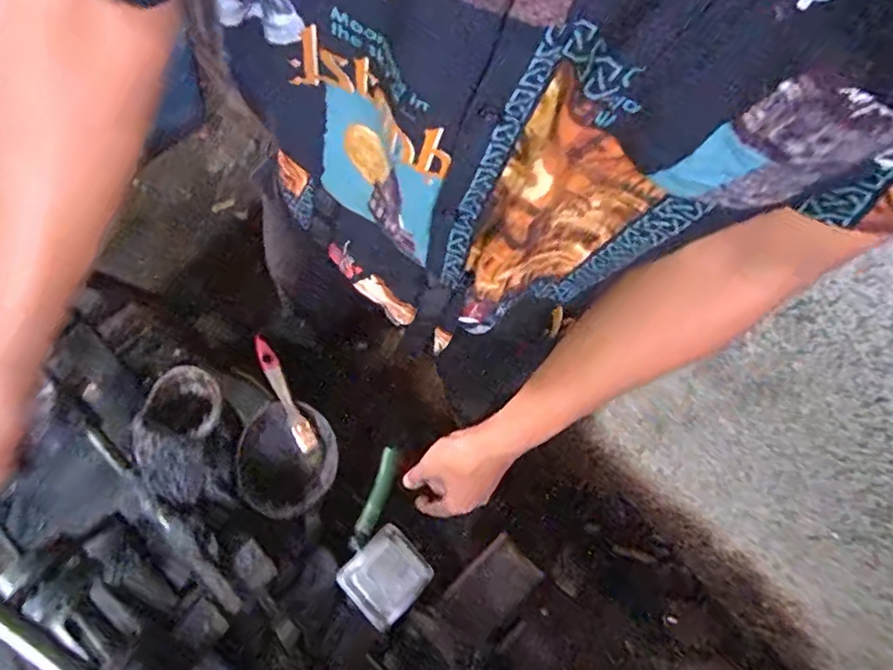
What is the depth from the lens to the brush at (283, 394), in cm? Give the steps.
Edges: (255, 336), (313, 452)
Actual size across the view: about 15.0 cm
Size in pixels = sqrt((313 - 255)^2 + (452 - 336)^2) = 130 px
Focal length: about 580 px
Distance = focal length * actual size / size in pixels = 580 * 15.0 / 130 = 66.9 cm
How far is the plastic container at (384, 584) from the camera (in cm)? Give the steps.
Edges: (356, 606), (416, 549)
Actual size across the view: about 9.0 cm
Size in pixels = sqrt((416 - 356)^2 + (606 - 549)^2) = 83 px
Distance = focal length * actual size / size in pixels = 580 * 9.0 / 83 = 62.9 cm
